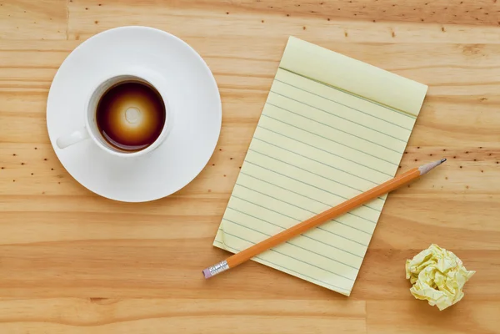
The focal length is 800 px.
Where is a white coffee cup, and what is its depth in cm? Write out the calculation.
Pixel: (92, 118)
Edges: (57, 146), (164, 88)
Apparent size = √((164 − 57)² + (146 − 88)²) = 122 px
Real size ≈ 8.1 cm
Depth = focal length × real size ÷ apparent size = 800 × 8.1 ÷ 122 = 53.1 cm
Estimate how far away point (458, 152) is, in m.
0.588
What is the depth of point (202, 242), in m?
0.579
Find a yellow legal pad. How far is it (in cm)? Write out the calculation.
Pixel: (321, 162)
Edges: (281, 270), (358, 62)
Apparent size = √((358 − 281)² + (270 − 62)²) = 222 px
Real size ≈ 16.1 cm
Depth = focal length × real size ÷ apparent size = 800 × 16.1 ÷ 222 = 58.0 cm
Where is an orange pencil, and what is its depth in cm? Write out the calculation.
Pixel: (319, 219)
Edges: (204, 275), (444, 159)
Apparent size = √((444 − 204)² + (275 − 159)²) = 267 px
Real size ≈ 19.1 cm
Depth = focal length × real size ÷ apparent size = 800 × 19.1 ÷ 267 = 57.2 cm
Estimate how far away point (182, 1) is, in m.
0.576
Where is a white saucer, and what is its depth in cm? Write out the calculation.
Pixel: (180, 97)
Edges: (108, 30), (167, 195)
Apparent size = √((167 − 108)² + (195 − 30)²) = 175 px
Real size ≈ 12.1 cm
Depth = focal length × real size ÷ apparent size = 800 × 12.1 ÷ 175 = 55.3 cm
